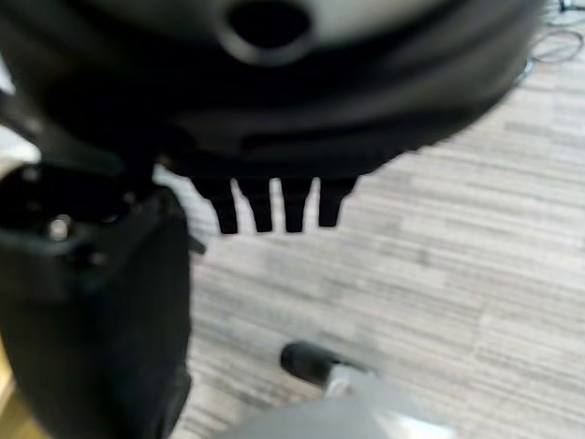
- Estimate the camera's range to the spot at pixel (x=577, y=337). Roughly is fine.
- 47 centimeters.
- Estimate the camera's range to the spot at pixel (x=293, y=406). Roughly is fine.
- 18 centimeters.
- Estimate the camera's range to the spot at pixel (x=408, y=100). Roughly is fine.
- 5 centimeters.
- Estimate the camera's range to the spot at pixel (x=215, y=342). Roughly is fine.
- 57 centimeters.
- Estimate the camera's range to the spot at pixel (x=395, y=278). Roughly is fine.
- 55 centimeters.
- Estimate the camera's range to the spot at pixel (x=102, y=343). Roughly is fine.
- 6 centimeters.
